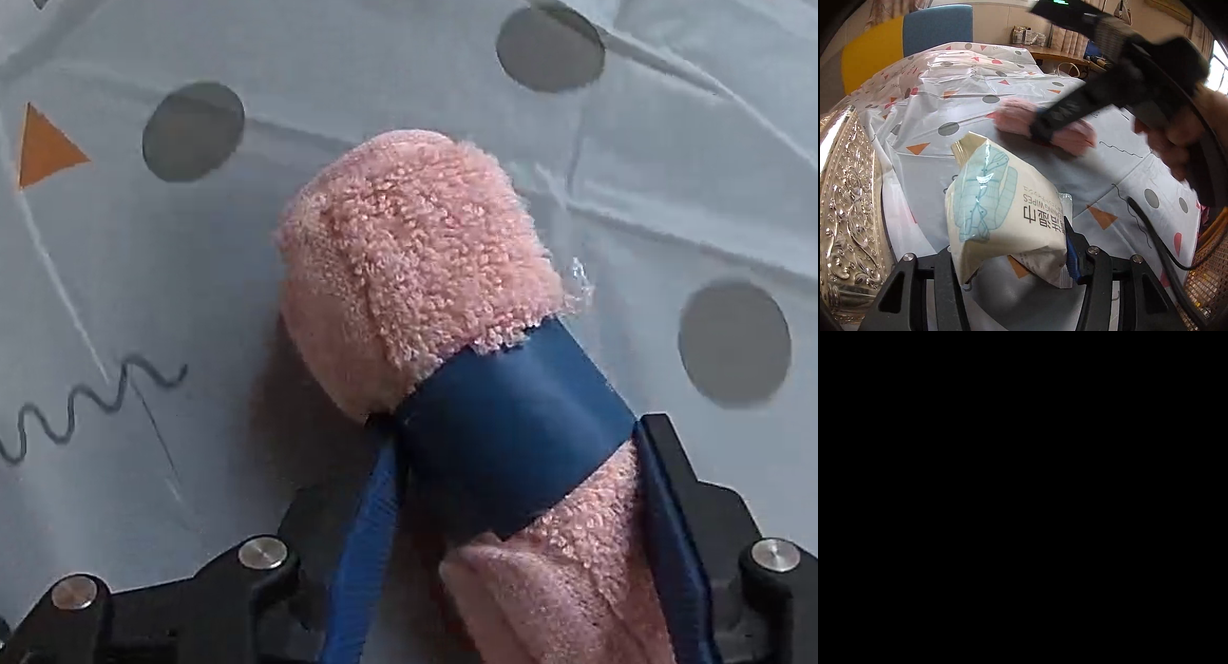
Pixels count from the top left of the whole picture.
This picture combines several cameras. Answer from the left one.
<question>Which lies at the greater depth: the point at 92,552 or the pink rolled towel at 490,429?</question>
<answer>the point at 92,552</answer>
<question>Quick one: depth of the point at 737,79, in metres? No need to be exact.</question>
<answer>0.16 m</answer>
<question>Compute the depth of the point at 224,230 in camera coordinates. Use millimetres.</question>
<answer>159 mm</answer>
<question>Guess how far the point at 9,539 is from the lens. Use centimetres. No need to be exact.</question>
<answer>14 cm</answer>
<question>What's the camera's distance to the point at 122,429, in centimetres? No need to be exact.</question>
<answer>15 cm</answer>
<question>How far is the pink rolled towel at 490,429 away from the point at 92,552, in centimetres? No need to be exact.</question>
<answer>11 cm</answer>
